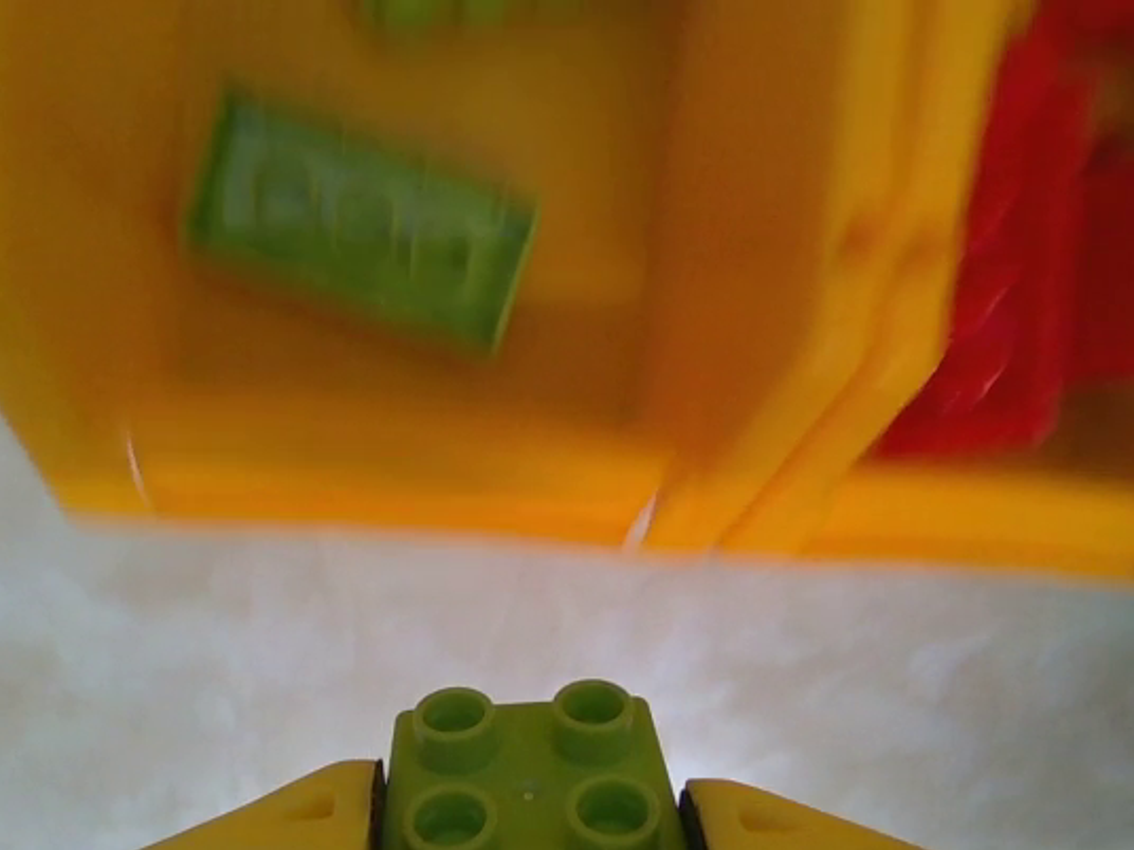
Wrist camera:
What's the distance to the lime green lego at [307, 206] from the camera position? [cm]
16.0 cm
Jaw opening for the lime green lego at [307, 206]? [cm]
3.0 cm
